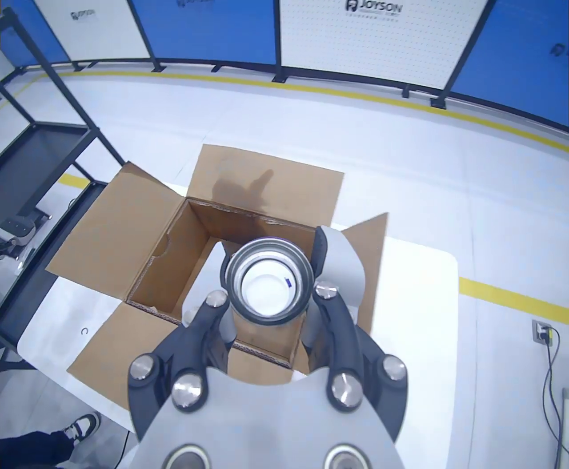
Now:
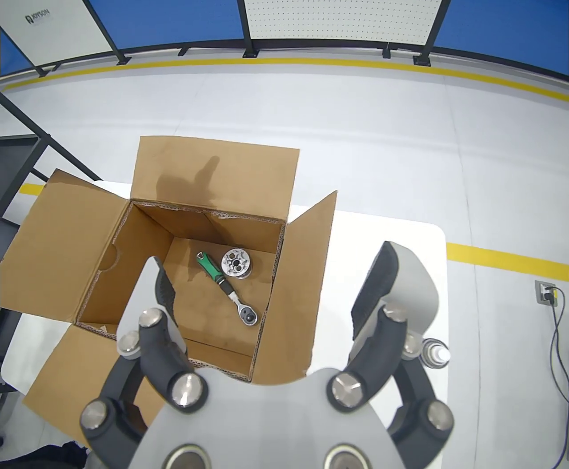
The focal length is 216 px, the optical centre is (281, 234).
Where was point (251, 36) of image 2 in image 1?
[282, 63]
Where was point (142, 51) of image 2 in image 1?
[178, 62]
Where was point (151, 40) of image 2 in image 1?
[188, 54]
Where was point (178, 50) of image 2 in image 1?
[212, 67]
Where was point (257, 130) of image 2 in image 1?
[279, 148]
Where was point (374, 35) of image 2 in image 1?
[397, 76]
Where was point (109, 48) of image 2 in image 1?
[147, 55]
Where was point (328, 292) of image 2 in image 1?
hidden
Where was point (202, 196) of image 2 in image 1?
[255, 202]
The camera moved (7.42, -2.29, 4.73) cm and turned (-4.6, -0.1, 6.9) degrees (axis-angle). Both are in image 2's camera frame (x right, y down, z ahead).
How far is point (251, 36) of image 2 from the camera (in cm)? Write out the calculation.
Same point in image 1: (282, 63)
Lens distortion: too large to triangulate
Depth ≈ 181.9 cm
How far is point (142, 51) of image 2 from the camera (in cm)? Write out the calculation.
Same point in image 1: (178, 62)
Lens distortion: too large to triangulate
Depth ≈ 204.6 cm
